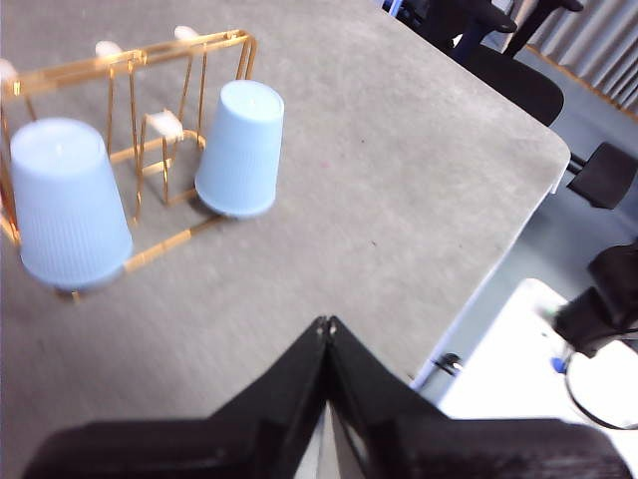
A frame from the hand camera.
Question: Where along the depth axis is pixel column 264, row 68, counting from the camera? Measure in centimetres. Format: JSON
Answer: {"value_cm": 66.3}

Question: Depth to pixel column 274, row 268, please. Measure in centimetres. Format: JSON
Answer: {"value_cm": 46.8}

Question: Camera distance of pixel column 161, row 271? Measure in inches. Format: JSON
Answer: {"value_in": 16.9}

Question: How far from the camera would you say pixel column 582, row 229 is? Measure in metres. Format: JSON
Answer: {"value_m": 1.908}

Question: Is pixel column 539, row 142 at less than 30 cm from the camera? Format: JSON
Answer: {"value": false}

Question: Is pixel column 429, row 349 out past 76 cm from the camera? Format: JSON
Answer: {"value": false}

